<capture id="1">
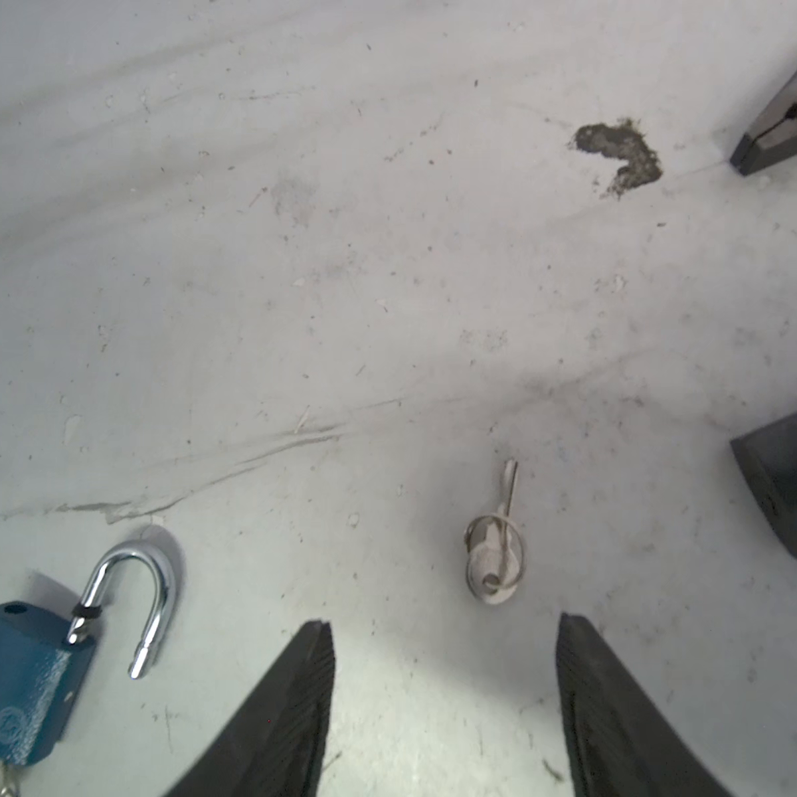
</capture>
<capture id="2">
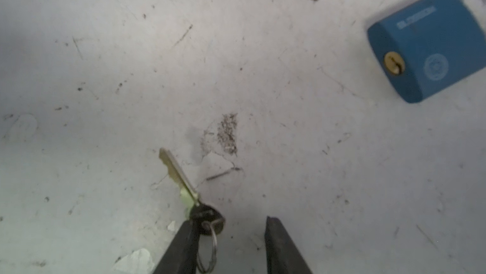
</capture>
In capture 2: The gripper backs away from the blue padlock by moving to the left.
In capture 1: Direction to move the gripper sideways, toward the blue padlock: left.
